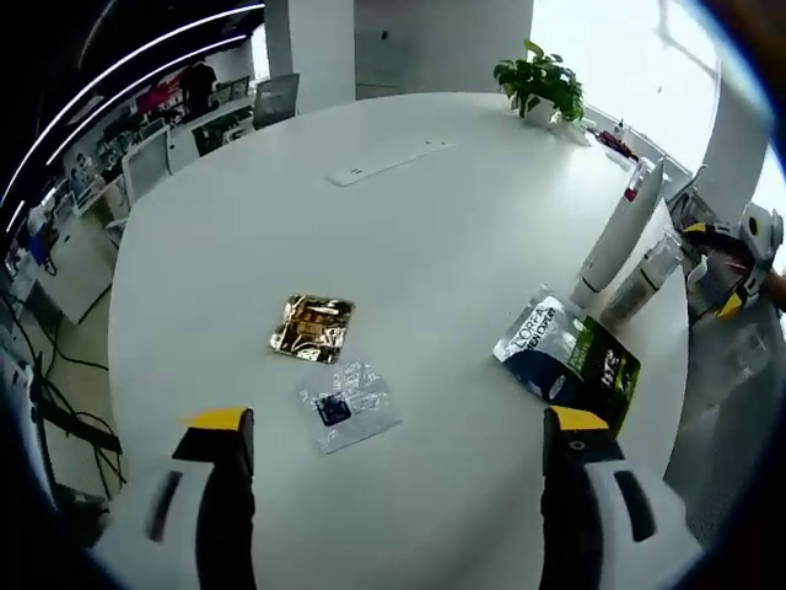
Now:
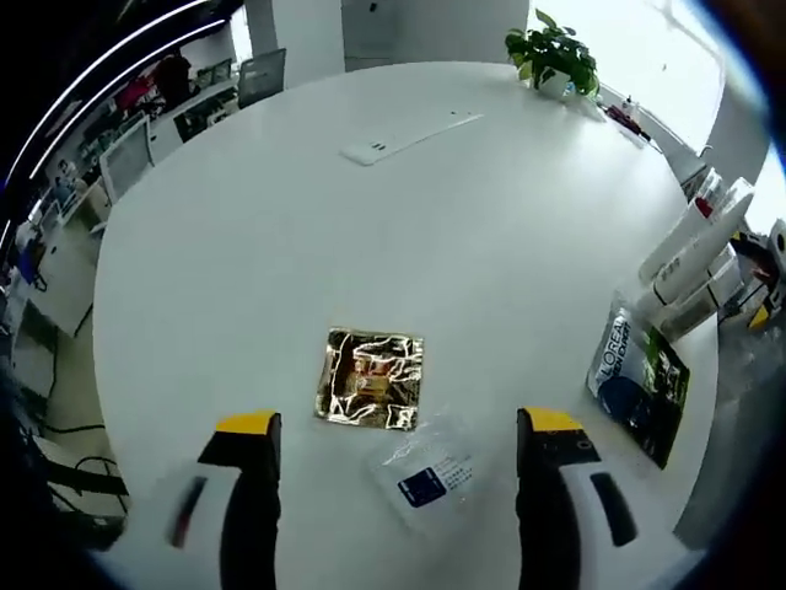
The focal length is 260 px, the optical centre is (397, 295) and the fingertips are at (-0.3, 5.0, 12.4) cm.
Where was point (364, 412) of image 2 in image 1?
[302, 348]
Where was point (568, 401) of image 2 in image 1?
[476, 363]
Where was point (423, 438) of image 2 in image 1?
[340, 371]
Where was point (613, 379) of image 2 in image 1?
[526, 351]
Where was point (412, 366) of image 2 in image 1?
[341, 320]
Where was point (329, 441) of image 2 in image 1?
[275, 367]
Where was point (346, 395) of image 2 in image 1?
[293, 335]
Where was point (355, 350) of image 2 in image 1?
[305, 306]
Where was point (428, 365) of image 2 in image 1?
[353, 321]
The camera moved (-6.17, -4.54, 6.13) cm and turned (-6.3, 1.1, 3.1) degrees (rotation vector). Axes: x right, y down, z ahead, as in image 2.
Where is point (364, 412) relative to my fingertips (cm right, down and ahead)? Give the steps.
Match in image 1: (302, 348)
Lens distortion: small
With the camera's turn undone = (302, 348) rotated by (6.3, -1.1, -3.1) degrees = (300, 324)
Disparity in y = 324 − 412 = -88 px
Pixels from centre = 324 − 295 = 29 px
Depth = (focal length × move down − pixels from centre × move ahead) / disparity = (260 × (-4.54) − 29 × 6.13) / (-88) = (-1180.4 − 177.77) / (-88) = -1358.17 / (-88) = 15.4 cm
Right of the camera ≈ -2.2 cm
Down from the camera ≈ 7.6 cm
Offset = (right, down, depth) − fingertips = (-2.2, 7.6, 15.4) − (-0.3, 5.0, 12.4) = (-1.9, 2.6, 3.0) cm
Between the fingers? no
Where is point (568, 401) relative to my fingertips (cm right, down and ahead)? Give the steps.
Match in image 1: (476, 363)
Lens distortion: too large to triangulate
Depth ≈ 14.3 cm
Right of the camera ≈ 12.1 cm
Down from the camera ≈ 7.5 cm
Offset = (right, down, depth) − fingertips = (12.1, 7.5, 14.3) − (-0.3, 5.0, 12.4) = (12.4, 2.5, 1.9) cm
Between the fingers? no
